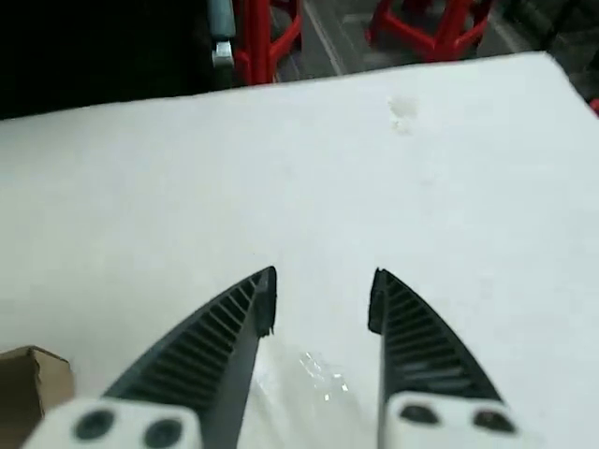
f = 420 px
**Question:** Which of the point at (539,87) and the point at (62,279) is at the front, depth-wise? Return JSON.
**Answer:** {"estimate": "point at (62,279)"}

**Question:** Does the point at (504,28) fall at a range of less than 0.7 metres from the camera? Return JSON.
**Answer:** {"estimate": false}

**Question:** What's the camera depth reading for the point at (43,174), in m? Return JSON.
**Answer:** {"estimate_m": 0.349}

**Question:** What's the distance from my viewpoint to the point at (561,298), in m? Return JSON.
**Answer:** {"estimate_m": 0.330}

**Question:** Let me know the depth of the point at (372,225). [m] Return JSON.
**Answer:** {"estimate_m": 0.355}

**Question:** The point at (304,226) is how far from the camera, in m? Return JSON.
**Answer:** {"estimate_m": 0.350}

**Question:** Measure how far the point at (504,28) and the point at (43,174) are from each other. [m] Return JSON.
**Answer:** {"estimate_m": 1.811}

